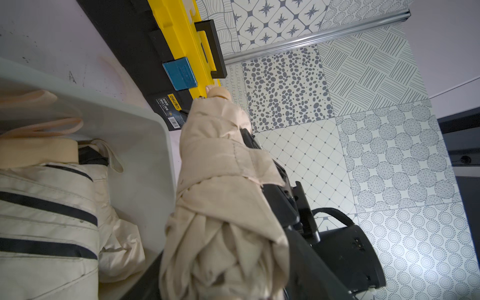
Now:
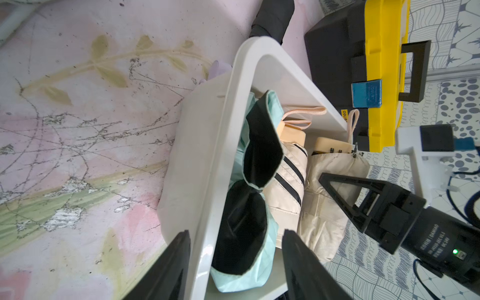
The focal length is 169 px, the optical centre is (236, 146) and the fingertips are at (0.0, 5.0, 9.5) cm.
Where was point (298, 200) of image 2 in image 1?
[79, 253]
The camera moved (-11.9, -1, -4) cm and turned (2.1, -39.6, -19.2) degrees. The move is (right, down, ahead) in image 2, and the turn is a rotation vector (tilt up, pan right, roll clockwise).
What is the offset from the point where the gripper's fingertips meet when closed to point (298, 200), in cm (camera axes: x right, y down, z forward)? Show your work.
Same point in image 1: (79, 253)
Lens distortion: small
Without the rotation = (79, 253) rotated by (-2.1, 39.6, 19.2) degrees = (206, 203)
Disparity in x = 206 - 298 = -92 px
Pixels from centre = 206 - 236 = -30 px
Depth = (focal length * move right - pixels from centre * move ahead) / disparity = (169 * (-11.9) - (-30) * (-4)) / (-92) = (-2011.1 - 120) / (-92) = -2131.1 / (-92) = 23.2 cm
Right of the camera ~ 8.5 cm
Down from the camera ~ 7.0 cm
Offset = (right, down, depth) - fingertips = (8.5, 7.0, 23.2) - (0.0, 5.0, 9.5) = (8.5, 2.0, 13.7) cm
Between the fingers? no
